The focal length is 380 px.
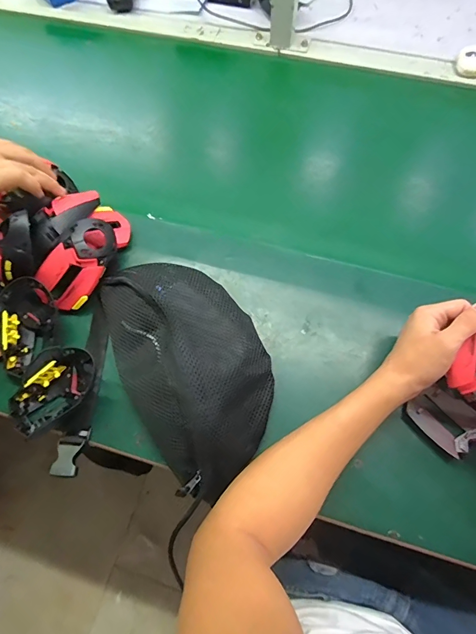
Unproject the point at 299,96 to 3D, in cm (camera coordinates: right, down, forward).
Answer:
(11.2, -40.0, 69.5)

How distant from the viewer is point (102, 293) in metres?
0.474

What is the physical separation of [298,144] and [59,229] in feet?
1.657

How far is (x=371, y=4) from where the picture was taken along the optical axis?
719 mm

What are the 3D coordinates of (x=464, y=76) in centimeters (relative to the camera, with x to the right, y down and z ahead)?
(37.2, -39.5, 62.9)

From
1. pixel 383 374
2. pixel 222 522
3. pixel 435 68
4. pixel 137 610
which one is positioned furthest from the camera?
pixel 137 610

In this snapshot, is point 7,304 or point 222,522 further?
point 7,304

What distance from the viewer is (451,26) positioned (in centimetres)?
68.8

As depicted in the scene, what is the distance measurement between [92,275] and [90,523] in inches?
29.39

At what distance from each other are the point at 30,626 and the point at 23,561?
0.140m

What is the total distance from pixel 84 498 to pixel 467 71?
117.1cm

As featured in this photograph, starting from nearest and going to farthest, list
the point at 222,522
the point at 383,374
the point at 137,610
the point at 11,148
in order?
the point at 222,522 < the point at 383,374 < the point at 11,148 < the point at 137,610

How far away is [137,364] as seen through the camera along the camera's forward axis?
1.427 ft

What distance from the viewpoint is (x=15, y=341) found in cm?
45.6

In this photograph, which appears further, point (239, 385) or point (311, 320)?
point (311, 320)

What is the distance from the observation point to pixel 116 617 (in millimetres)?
944

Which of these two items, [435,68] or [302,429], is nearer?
[302,429]

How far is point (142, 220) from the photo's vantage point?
1.743 ft

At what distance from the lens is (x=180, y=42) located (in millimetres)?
686

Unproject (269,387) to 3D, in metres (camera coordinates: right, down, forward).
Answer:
(0.035, 0.078, 0.424)

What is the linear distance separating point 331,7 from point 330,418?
29.80 inches

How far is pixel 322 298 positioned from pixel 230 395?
0.584 feet

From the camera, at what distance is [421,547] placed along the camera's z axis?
0.383m
